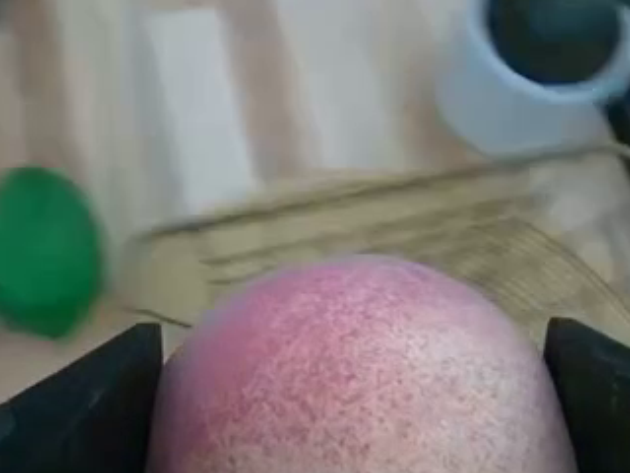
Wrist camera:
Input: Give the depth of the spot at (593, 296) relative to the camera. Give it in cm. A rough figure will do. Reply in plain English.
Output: Its depth is about 38 centimeters.
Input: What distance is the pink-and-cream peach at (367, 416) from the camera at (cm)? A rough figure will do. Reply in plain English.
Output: The camera is 8 centimeters from the pink-and-cream peach at (367, 416).
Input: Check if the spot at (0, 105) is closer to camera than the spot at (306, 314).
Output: nope
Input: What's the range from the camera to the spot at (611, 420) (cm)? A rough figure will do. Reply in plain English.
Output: Approximately 8 centimeters.
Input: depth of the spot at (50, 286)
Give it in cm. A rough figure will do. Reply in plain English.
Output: Depth: 29 centimeters.
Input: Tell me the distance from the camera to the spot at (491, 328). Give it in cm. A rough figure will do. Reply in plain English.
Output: Maybe 10 centimeters.
